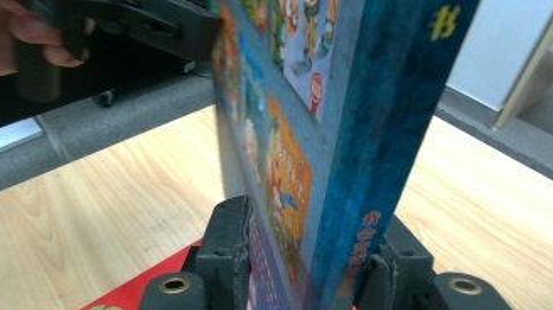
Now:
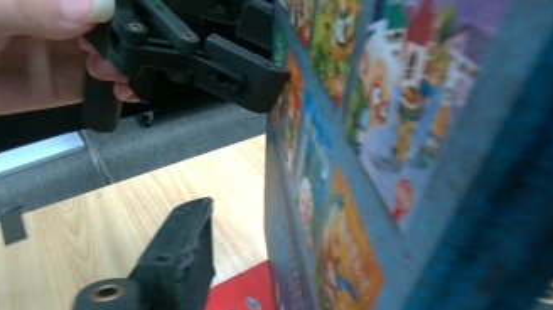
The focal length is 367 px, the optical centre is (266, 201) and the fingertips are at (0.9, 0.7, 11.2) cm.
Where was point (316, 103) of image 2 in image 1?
[247, 40]
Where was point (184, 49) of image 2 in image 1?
[112, 3]
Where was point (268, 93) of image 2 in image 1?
[203, 39]
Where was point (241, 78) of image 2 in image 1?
[176, 25]
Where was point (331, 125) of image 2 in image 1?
[260, 55]
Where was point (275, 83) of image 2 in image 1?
[209, 29]
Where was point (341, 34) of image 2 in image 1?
out of view
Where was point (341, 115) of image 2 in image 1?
[266, 40]
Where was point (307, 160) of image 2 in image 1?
[247, 101]
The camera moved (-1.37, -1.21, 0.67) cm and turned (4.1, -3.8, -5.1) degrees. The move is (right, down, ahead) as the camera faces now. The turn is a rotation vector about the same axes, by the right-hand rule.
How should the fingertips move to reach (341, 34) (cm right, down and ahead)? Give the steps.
Match in image 1: out of view, so can't triangulate
Depth by eye ≈ 10.2 cm
Right of the camera = (x - centre x) · depth / focal length = (341 - 266) · 10.2 / 367 = 2.1 cm
Down from the camera = (y - centre y) · depth / focal length = (34 - 201) · 10.2 / 367 = -4.6 cm
Offset = (right, down, depth) - fingertips = (2.1, -4.6, 10.2) - (0.9, 0.7, 11.2) = (1.2, -5.3, -1.0) cm
If I closed now, would that point be between the fingertips? no
